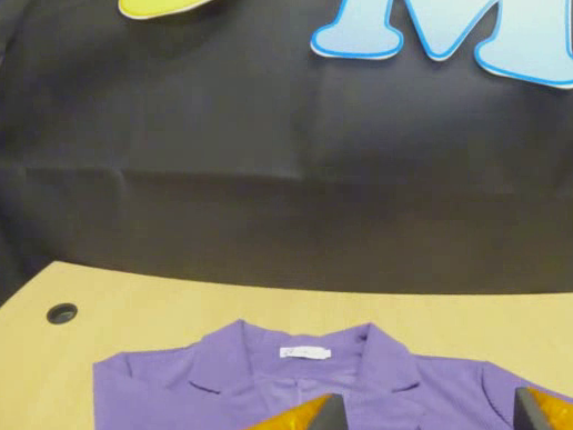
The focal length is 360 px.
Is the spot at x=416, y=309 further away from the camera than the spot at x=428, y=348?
yes
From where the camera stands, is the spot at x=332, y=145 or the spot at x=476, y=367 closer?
the spot at x=476, y=367
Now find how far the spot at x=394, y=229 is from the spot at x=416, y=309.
roughly 141 mm
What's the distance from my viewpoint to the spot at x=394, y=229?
roughly 510 mm
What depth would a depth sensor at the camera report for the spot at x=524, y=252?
roughly 473 mm
